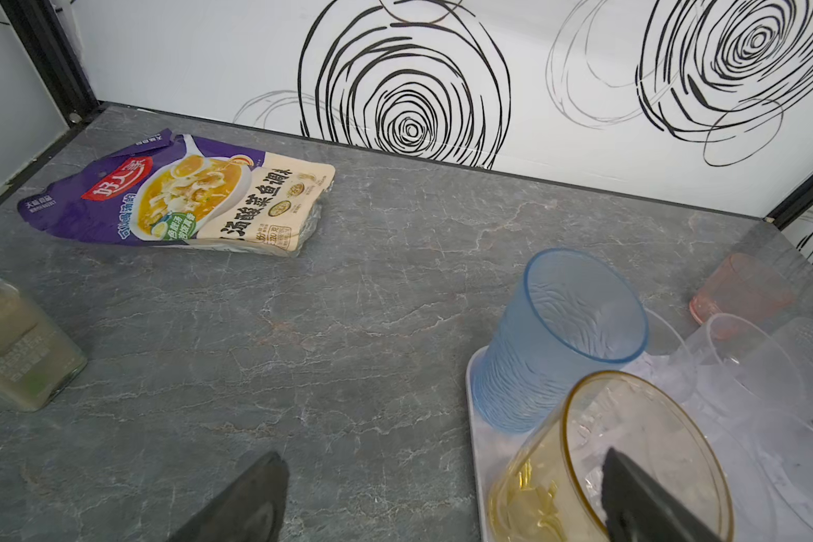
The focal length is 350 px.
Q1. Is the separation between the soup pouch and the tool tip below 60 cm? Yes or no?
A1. yes

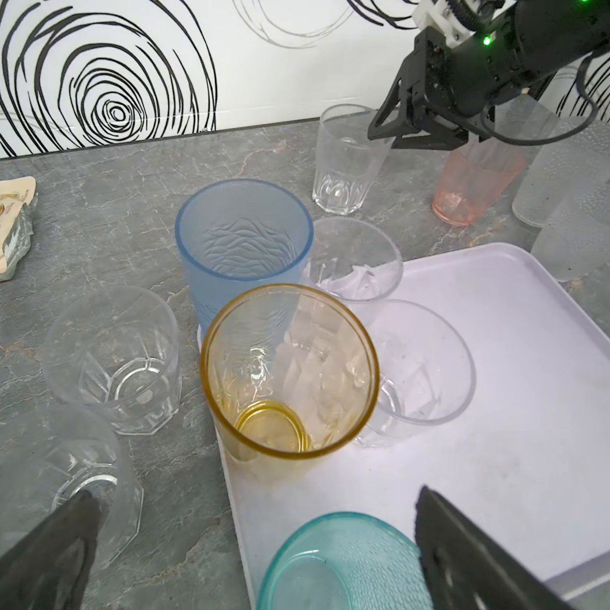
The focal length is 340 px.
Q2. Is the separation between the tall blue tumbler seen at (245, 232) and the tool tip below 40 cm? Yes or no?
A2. yes

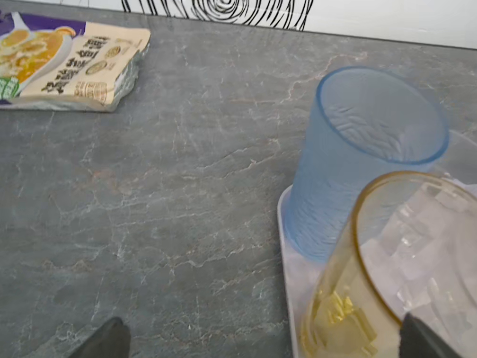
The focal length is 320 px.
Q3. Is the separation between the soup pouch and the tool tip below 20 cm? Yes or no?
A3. no

